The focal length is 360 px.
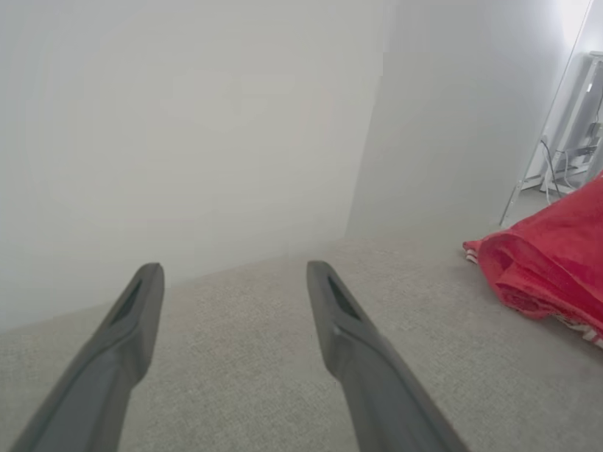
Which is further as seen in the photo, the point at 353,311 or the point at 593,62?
the point at 593,62

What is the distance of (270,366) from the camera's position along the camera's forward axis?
8.95 inches

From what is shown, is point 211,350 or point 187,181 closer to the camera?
point 211,350

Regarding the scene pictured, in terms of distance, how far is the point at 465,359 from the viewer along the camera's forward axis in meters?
0.257

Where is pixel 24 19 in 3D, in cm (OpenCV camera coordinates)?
(-23.2, -17.6, 26.1)

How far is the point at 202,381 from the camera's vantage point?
21.0cm

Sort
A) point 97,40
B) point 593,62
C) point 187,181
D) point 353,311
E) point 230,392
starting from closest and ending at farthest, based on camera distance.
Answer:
point 353,311, point 230,392, point 97,40, point 187,181, point 593,62

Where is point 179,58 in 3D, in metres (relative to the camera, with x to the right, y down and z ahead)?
(-0.134, -0.185, 0.378)

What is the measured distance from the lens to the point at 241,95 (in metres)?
0.458

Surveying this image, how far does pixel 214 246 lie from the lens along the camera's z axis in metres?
0.527

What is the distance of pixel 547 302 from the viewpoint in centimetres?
31.1

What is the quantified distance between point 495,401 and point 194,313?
0.197m

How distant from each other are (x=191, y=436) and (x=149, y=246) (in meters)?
0.312

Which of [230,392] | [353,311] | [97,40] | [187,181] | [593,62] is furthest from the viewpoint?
[593,62]

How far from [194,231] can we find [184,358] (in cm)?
28.7

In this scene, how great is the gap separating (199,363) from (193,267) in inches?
12.04

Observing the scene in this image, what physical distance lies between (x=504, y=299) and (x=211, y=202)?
346 millimetres

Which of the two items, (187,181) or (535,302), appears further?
(187,181)

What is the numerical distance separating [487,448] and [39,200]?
1.347 feet

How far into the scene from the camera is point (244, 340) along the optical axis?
0.245m

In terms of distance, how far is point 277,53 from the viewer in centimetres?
47.0

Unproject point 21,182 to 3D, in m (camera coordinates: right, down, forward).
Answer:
(-0.274, -0.043, 0.314)

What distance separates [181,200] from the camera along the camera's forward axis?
455mm
